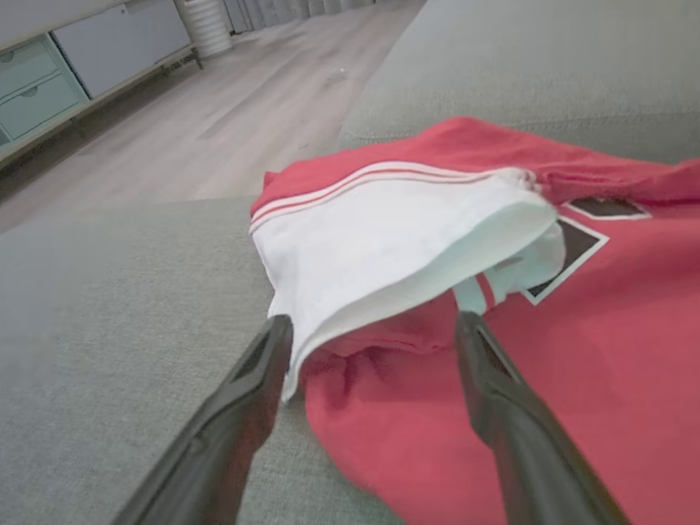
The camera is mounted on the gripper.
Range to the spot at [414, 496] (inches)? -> It's about 4 inches away.
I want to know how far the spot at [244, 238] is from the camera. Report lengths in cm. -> It's about 28 centimeters away.
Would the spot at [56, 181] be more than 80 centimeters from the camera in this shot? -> Yes.
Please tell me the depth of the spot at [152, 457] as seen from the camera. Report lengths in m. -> It's 0.16 meters away.
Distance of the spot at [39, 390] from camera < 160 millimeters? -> No.
